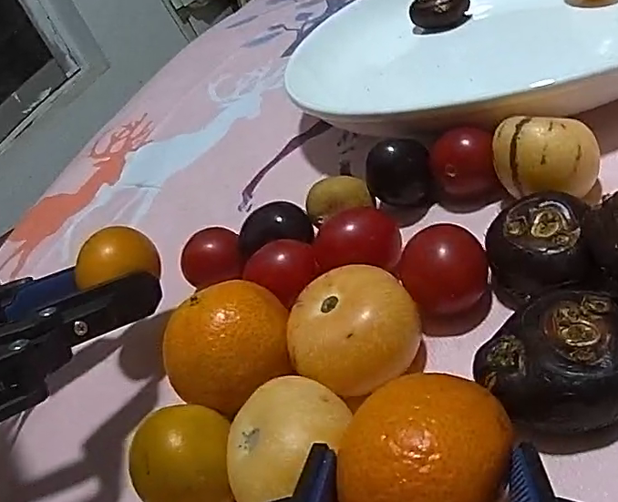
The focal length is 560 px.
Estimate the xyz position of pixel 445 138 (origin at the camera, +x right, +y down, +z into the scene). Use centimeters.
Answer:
(5.2, -4.5, 21.4)

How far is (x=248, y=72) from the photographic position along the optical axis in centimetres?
48.7

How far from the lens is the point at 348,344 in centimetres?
15.8

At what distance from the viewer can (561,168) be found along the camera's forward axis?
17.3cm

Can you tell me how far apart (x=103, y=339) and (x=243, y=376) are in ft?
0.456

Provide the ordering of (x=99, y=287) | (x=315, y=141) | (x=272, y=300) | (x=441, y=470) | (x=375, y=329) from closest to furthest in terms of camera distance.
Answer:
(x=441, y=470), (x=375, y=329), (x=272, y=300), (x=99, y=287), (x=315, y=141)

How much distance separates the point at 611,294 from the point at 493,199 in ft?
0.283

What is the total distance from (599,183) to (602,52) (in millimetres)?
106

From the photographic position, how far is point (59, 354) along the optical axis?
0.178 meters

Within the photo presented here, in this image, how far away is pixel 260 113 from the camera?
0.406 meters

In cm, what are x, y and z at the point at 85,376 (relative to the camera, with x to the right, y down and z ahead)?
(-11.5, 5.9, 26.3)

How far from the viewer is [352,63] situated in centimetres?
35.8

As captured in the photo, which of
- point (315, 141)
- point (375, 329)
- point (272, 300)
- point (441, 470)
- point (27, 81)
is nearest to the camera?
point (441, 470)

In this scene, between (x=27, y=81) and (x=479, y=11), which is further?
(x=27, y=81)

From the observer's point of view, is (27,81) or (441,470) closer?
(441,470)

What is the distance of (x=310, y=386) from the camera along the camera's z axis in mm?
147

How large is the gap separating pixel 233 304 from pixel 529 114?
13.2 centimetres

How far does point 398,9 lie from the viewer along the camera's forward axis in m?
0.386

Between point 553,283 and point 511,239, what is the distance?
0.064 ft

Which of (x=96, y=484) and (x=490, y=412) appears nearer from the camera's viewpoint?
(x=490, y=412)

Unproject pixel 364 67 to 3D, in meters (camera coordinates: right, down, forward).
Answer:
(0.032, -0.120, 0.354)

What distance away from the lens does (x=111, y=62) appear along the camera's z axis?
148.5 centimetres

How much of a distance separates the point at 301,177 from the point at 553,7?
20.0cm
